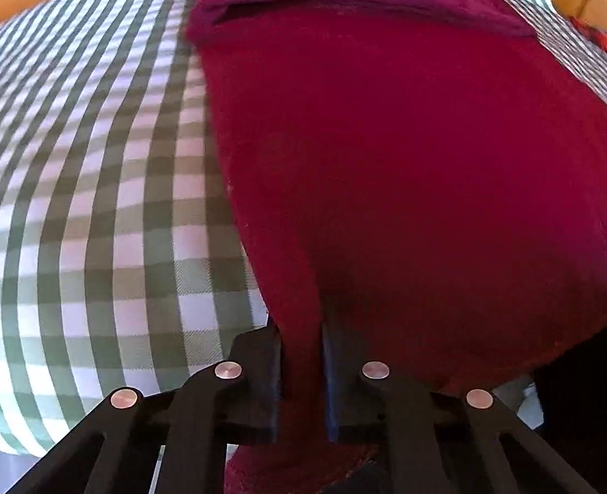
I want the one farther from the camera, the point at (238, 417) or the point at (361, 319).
the point at (361, 319)

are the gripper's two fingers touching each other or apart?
They're apart, with some fabric between them.

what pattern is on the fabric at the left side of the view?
green and white checks

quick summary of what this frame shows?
A black gripper is at a fold of dark red fabric lying over a green-and-white checked cloth.

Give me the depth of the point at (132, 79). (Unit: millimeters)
~211 mm

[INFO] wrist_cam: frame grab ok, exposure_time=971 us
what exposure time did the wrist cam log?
It logged an exposure time of 971 us.

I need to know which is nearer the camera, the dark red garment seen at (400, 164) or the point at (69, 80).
the dark red garment seen at (400, 164)

